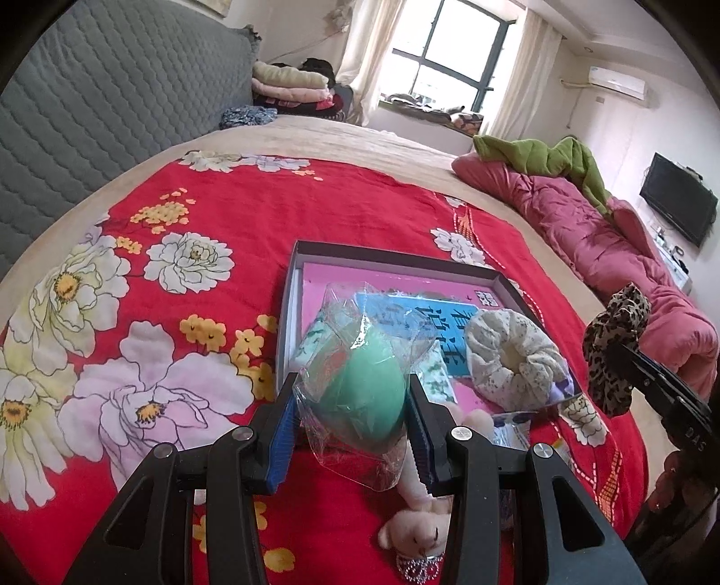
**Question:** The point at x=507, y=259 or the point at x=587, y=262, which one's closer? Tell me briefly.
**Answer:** The point at x=507, y=259 is closer.

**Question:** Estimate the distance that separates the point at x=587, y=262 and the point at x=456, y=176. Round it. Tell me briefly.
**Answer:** Just about 66 centimetres.

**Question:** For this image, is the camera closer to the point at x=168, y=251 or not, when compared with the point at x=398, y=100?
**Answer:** Yep

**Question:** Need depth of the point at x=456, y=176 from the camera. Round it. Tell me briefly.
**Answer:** Estimated at 104 centimetres.

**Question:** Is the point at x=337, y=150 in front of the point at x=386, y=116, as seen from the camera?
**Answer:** Yep

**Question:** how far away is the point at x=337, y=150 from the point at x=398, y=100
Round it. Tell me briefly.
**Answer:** Best guess: 225 centimetres.

